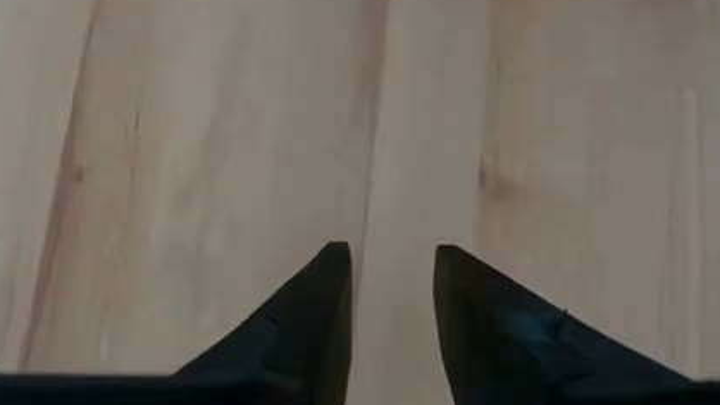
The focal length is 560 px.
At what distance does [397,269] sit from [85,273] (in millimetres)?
134

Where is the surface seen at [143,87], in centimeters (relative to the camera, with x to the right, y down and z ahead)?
(-9.9, -5.3, 25.1)

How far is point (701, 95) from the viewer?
246 millimetres

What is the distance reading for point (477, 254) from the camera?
0.780 ft

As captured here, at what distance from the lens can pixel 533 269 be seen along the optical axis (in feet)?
0.776

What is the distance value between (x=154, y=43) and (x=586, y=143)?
0.201 m

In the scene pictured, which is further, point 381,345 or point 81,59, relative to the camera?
point 81,59

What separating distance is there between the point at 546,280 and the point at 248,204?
0.131 meters

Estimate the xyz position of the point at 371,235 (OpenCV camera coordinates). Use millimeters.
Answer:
(5, 14, 240)

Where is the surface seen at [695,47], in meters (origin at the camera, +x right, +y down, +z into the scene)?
(0.151, -0.070, 0.250)

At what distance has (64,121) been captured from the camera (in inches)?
9.80

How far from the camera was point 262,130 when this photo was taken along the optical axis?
0.247m

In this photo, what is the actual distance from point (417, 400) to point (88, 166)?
0.572ft

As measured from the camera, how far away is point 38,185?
0.245m

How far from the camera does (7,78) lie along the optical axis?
0.828ft

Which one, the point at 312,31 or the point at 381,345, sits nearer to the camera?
the point at 381,345

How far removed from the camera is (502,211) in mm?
240

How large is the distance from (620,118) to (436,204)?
9.1 cm

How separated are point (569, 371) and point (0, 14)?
295 millimetres

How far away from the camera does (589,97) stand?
24.7 cm
